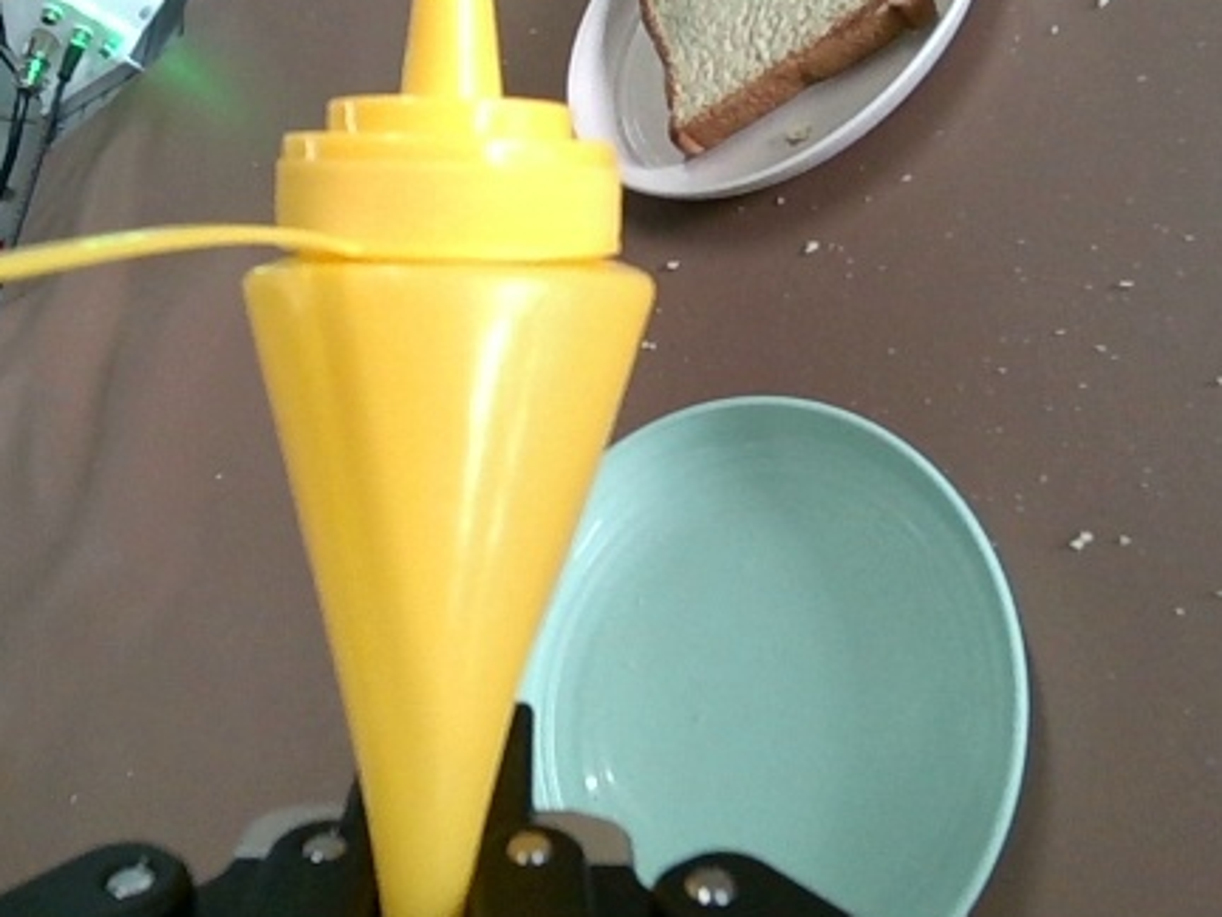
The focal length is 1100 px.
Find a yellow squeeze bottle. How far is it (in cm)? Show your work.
Location: (448, 363)
Edge pixels: (271, 396), (590, 483)
Apparent span = √((590 - 271)² + (483 - 396)²) = 331 px
Actual span ≈ 3.4 cm
Depth = focal length · actual span / apparent span = 1100 · 3.4 / 331 = 11.3 cm
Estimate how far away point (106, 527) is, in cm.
68.1
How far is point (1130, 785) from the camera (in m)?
0.284
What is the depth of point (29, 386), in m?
0.849
